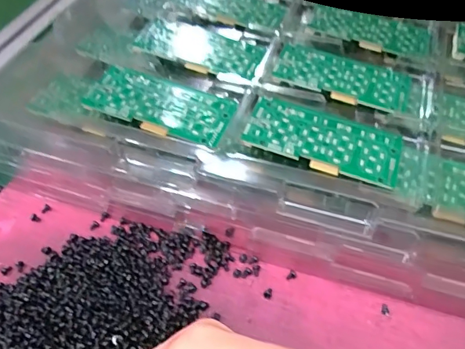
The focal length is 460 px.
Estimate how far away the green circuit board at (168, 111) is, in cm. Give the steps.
Opposite edges: (94, 82), (227, 125)
True size: about 9.2 cm
Apparent size = sqrt((227 - 94)^2 + (125 - 82)^2) = 140 px
Distance from the camera = focal length * true size / apparent size = 460 * 9.2 / 140 = 30.2 cm
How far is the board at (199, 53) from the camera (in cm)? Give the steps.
Opposite edges: (142, 30), (257, 65)
True size: about 9.1 cm
Apparent size = sqrt((257 - 142)^2 + (65 - 30)^2) = 120 px
Distance from the camera = focal length * true size / apparent size = 460 * 9.1 / 120 = 34.9 cm
